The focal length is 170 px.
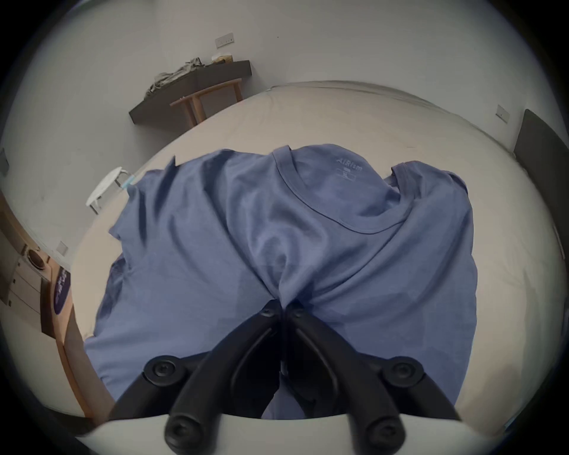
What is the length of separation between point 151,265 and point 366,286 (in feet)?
0.699

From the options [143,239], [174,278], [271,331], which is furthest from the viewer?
[143,239]

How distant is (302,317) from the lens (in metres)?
0.082

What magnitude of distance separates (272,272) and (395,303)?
0.096 meters

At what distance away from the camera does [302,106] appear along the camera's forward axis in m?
0.417

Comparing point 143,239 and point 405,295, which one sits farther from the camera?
point 143,239

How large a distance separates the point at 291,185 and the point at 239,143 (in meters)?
0.209

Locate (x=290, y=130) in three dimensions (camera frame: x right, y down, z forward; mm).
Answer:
(12, -196, 301)

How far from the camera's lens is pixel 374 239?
0.123m

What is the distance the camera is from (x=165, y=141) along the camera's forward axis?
1.288 meters

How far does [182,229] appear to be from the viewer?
165 millimetres

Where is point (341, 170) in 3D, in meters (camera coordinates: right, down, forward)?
(0.057, -0.058, 0.156)

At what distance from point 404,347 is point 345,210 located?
0.400 ft

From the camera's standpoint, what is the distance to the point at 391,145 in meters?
0.239

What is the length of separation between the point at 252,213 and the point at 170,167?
21.5 cm

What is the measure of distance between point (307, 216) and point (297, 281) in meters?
0.053

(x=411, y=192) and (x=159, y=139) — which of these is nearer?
(x=411, y=192)

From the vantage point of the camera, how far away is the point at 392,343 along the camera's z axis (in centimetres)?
8.5

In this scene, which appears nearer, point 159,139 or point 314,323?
point 314,323

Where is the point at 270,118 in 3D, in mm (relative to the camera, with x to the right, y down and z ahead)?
(-37, -278, 367)

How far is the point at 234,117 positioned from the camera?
427 mm

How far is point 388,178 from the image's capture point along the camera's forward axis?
0.175m

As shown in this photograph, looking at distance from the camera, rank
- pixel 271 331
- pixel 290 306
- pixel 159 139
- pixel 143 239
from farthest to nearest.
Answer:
pixel 159 139 > pixel 143 239 > pixel 290 306 > pixel 271 331
